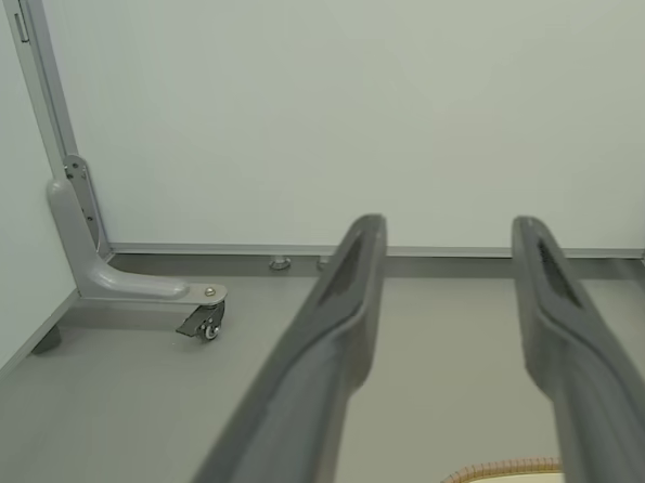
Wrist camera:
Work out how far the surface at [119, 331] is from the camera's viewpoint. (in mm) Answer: 900 millimeters
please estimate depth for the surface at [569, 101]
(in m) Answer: 0.737 meters
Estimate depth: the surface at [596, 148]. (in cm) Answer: 77.1 centimeters
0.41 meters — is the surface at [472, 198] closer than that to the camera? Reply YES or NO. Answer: NO
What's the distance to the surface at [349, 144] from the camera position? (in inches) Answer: 32.3 inches
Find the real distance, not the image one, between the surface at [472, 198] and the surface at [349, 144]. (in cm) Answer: 21.8 centimeters
